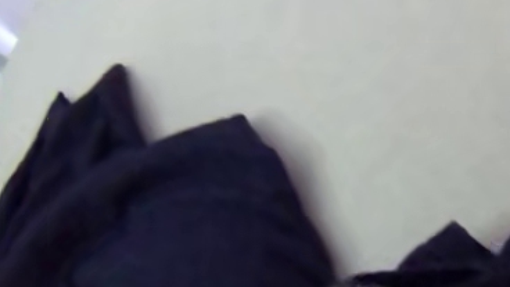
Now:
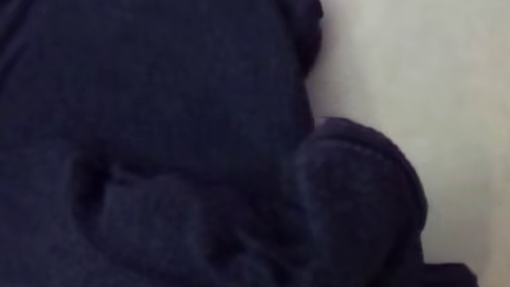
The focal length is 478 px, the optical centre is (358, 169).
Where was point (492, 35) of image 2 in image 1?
out of view
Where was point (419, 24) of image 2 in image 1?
out of view
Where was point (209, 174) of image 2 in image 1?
out of view
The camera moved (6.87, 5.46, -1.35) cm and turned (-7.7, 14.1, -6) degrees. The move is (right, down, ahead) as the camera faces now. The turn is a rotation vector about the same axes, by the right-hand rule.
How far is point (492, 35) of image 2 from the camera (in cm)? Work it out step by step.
Match in image 1: out of view, so can't triangulate
Estimated depth ≈ 22.8 cm
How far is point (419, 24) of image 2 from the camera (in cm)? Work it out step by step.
Match in image 1: out of view, so can't triangulate
Estimated depth ≈ 23.5 cm
